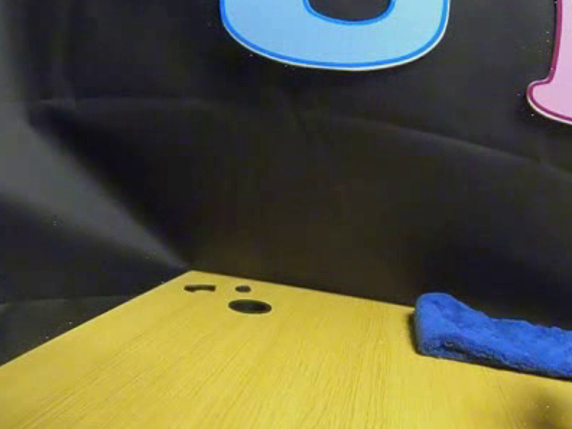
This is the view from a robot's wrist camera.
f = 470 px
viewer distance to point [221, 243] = 67.6 cm
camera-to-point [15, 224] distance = 61.9 cm
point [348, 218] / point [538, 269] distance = 27.1 cm
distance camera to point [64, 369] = 33.1 cm
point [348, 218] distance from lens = 62.1 cm
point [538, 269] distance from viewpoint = 56.4 cm
